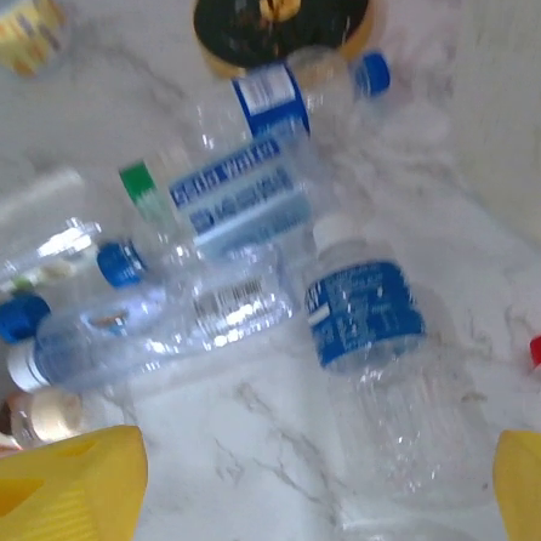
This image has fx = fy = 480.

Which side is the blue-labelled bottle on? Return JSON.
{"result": "right"}
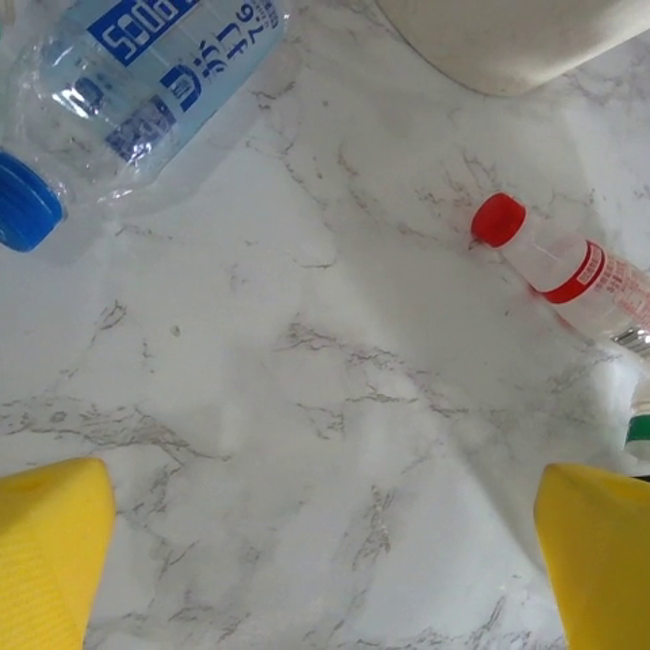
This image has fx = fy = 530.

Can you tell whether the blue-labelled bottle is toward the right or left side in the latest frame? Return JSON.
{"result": "left"}
